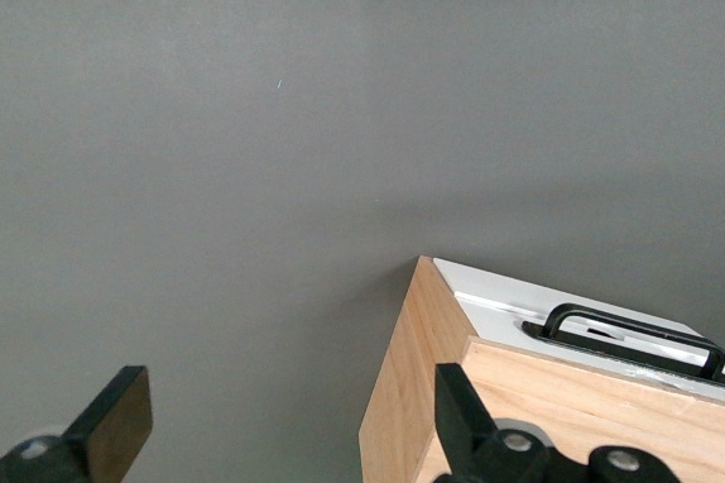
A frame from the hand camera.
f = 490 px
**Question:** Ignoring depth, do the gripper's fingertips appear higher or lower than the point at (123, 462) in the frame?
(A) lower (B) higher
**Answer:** (B) higher

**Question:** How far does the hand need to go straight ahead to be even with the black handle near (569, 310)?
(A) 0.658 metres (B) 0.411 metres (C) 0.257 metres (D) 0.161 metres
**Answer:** (C) 0.257 metres

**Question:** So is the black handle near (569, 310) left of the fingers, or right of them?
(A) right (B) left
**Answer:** (A) right

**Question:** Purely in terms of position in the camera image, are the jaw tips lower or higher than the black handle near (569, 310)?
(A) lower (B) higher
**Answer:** (A) lower

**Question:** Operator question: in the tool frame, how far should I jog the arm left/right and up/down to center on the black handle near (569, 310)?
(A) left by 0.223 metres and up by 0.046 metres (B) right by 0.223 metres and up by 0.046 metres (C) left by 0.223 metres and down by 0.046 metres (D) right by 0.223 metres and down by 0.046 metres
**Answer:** (D) right by 0.223 metres and down by 0.046 metres

